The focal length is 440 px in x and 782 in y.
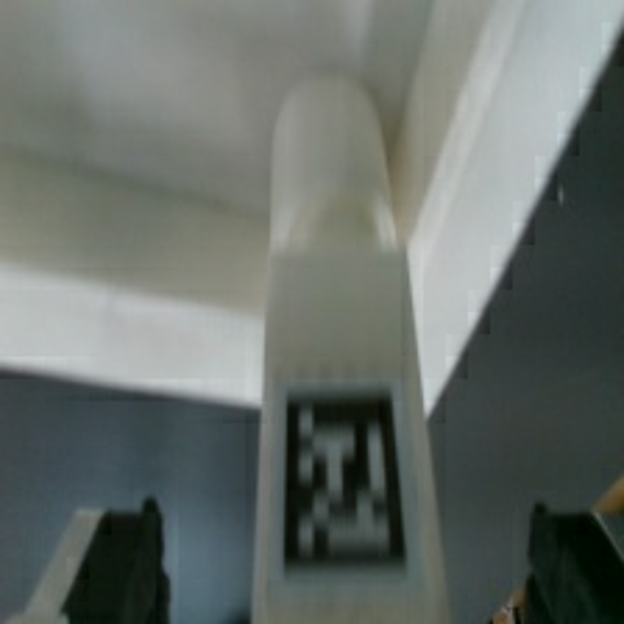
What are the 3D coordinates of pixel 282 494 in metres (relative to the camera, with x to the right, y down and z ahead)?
(-0.006, 0.019, 0.079)

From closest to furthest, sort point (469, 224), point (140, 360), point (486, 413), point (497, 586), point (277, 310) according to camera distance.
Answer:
point (277, 310) < point (469, 224) < point (140, 360) < point (486, 413) < point (497, 586)

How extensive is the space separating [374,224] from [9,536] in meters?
0.249

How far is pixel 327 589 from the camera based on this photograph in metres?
0.074

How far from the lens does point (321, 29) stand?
0.380 feet

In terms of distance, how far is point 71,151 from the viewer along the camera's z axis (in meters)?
0.130

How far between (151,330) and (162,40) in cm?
4.6

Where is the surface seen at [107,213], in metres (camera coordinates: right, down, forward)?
(-0.061, -0.015, 0.129)

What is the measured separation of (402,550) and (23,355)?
116mm

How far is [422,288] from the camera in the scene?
0.124 m

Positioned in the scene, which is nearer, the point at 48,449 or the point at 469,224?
the point at 469,224

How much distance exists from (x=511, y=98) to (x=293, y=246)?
0.051 metres

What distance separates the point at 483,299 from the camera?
0.127 metres

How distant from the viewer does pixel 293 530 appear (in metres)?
0.077

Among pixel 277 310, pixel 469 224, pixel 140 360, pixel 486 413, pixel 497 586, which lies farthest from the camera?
pixel 497 586

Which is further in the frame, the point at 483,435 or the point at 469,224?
the point at 483,435

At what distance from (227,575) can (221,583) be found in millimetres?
10

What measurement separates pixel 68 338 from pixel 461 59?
4.49 inches

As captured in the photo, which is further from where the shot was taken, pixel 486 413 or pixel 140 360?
pixel 486 413

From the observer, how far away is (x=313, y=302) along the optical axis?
9.3 centimetres

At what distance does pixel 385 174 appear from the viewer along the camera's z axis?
0.117 meters

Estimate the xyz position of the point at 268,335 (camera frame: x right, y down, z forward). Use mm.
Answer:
(-10, 3, 91)

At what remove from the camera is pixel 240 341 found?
0.133 meters
